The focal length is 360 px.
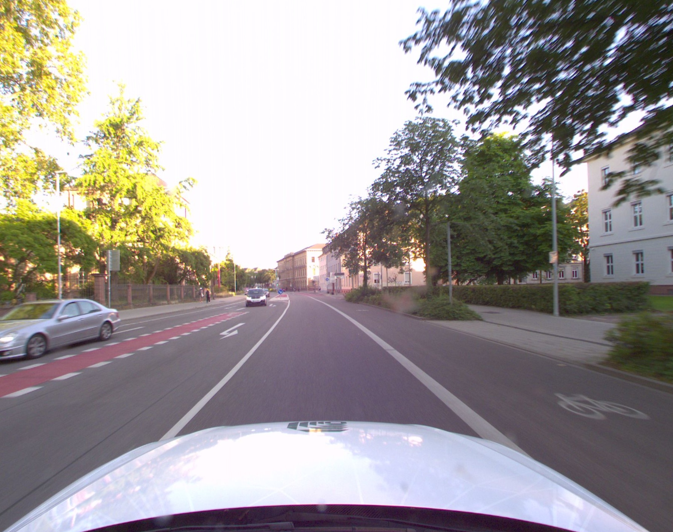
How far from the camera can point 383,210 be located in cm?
1943

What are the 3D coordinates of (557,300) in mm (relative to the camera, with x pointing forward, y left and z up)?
(16754, -9713, -1543)

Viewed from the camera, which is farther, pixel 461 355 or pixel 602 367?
pixel 461 355

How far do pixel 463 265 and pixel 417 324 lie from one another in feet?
58.9

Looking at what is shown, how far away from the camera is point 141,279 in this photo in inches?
1565

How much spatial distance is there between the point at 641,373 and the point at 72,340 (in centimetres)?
1257

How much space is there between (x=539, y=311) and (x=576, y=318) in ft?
7.64

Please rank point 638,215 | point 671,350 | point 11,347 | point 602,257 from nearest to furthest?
point 671,350 < point 11,347 < point 638,215 < point 602,257

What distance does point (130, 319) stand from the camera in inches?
801

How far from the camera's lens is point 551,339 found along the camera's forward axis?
1039cm

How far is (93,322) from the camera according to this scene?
1040 cm

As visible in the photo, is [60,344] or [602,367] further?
[60,344]

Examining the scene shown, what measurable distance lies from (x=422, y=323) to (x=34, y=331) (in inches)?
506

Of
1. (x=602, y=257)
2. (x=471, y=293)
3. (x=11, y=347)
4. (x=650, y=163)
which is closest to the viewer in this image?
(x=650, y=163)

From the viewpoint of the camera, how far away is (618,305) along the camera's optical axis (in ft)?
54.7

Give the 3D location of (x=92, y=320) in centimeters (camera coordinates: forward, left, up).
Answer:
(1033, 735, -162)

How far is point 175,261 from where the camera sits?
49820 millimetres

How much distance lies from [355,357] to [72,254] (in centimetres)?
2532

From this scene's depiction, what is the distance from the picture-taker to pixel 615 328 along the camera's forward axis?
709 centimetres

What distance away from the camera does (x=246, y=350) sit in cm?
869

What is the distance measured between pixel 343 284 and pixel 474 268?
50.9 m

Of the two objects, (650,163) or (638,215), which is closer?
(650,163)

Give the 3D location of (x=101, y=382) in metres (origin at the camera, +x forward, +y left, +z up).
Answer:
(5.91, 4.08, -1.98)
